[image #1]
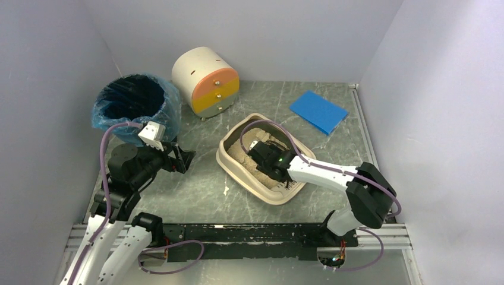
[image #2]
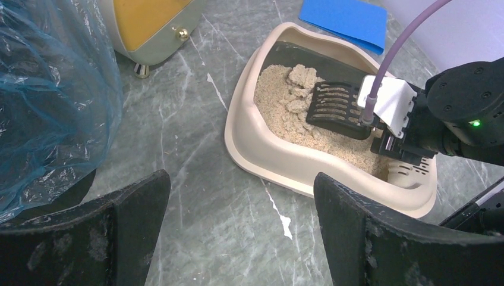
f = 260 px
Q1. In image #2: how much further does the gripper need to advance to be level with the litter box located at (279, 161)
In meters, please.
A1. Approx. 0.128 meters.

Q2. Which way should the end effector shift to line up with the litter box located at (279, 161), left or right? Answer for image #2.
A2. Right.

